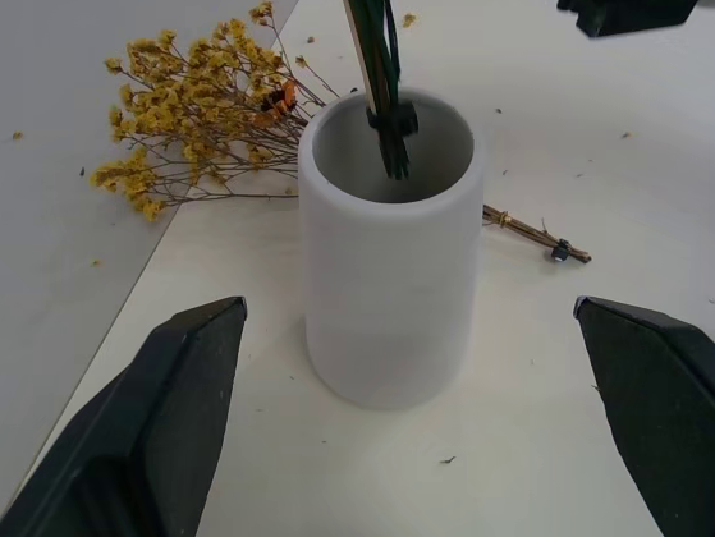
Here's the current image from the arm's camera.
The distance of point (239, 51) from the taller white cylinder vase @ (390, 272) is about seventeen centimetres.
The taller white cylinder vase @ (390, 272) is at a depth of sixteen centimetres.
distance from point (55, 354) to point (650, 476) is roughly twenty-eight centimetres
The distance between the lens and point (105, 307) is twenty-eight centimetres.
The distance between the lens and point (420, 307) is eighteen centimetres.
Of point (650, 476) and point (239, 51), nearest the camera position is point (650, 476).
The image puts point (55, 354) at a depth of twenty-seven centimetres.
